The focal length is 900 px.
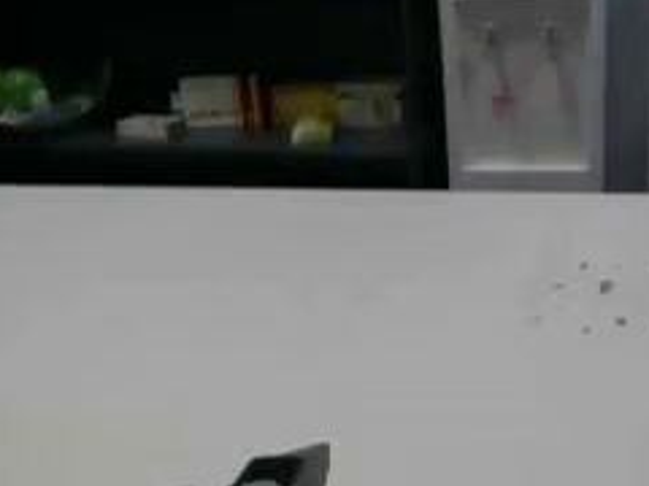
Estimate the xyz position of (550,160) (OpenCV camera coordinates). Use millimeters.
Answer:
(423, -154, 1635)

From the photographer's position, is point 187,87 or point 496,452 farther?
point 187,87

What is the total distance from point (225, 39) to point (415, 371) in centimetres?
177.6

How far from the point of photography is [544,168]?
1637mm

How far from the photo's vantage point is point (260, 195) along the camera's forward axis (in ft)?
2.392

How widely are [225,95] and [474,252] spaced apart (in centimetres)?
153.5

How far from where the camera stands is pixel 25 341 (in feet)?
1.811

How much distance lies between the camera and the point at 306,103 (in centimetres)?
200.1

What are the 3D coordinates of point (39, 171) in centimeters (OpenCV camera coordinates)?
(-69.9, -17.7, 236.3)

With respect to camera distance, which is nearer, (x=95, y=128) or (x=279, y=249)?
(x=279, y=249)

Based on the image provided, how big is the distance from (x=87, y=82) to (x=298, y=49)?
512 millimetres

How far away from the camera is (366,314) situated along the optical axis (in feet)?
1.739

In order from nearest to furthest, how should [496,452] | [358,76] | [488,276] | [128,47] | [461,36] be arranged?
[496,452], [488,276], [461,36], [358,76], [128,47]

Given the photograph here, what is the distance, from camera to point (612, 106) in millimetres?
1877

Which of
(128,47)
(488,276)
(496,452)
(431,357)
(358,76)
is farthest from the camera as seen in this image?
(128,47)

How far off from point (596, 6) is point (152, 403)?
1248 mm

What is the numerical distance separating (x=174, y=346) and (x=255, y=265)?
105mm

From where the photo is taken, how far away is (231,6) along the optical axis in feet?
6.893

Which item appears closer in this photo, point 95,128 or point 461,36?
point 461,36

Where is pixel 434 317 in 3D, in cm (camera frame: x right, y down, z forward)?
(6.4, 4.3, 51.6)

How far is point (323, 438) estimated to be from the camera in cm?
42.6

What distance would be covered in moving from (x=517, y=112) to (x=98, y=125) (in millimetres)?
1043

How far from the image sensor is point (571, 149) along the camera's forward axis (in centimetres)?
161.2
